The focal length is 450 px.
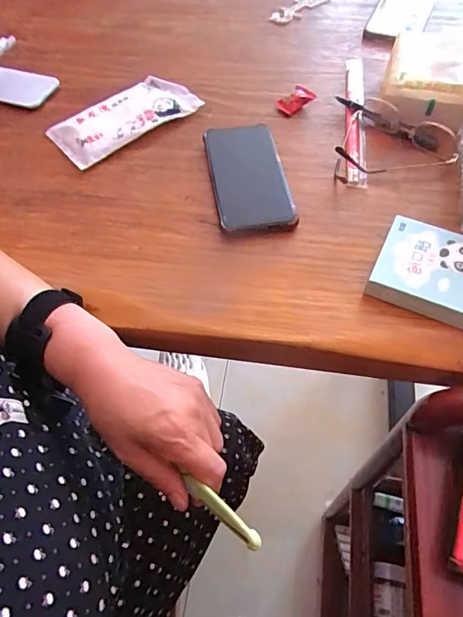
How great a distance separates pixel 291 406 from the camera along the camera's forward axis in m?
1.125

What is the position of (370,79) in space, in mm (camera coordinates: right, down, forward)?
(180, -297, 578)

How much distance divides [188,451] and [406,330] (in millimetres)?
209

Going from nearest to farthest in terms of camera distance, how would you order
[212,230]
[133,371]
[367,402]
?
1. [133,371]
2. [212,230]
3. [367,402]

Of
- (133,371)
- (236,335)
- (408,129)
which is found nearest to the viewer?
(133,371)

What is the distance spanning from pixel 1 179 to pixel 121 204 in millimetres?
150

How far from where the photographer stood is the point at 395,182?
0.481m

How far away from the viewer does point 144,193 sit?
1.574 feet

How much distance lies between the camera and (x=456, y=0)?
0.663m

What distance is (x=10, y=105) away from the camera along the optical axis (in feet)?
1.893

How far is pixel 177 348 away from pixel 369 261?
0.645ft

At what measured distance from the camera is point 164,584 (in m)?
0.468

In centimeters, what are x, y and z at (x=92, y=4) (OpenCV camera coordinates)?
(-22.6, -49.7, 72.7)

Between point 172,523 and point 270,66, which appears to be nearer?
point 172,523

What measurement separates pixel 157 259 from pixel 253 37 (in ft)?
1.361

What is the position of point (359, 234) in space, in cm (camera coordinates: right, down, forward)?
(12.6, -7.3, 44.0)

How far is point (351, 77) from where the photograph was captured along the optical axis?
58.3cm

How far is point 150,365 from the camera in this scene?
0.361m

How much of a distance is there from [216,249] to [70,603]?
0.302 meters

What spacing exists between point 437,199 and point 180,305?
28.9cm

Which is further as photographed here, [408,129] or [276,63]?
[276,63]

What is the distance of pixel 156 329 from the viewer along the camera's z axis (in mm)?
394

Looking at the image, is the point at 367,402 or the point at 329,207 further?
the point at 367,402
